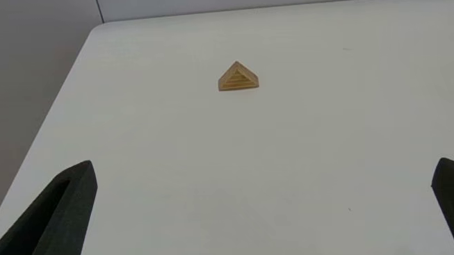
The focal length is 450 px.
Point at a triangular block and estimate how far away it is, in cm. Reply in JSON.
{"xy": [239, 80], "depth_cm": 52.6}
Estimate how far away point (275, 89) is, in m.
0.53
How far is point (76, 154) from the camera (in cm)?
47.0
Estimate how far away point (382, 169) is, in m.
0.41
